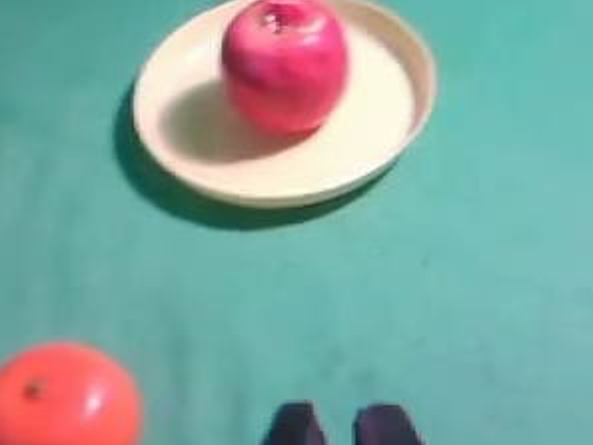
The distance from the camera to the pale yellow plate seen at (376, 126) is 61.2 centimetres.
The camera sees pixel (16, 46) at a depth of 69.1 centimetres.
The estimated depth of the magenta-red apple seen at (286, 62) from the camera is 54.9 centimetres.
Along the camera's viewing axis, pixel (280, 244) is 55.5 centimetres out.
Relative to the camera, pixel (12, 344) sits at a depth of 51.6 centimetres.
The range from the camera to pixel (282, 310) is 52.5 centimetres.
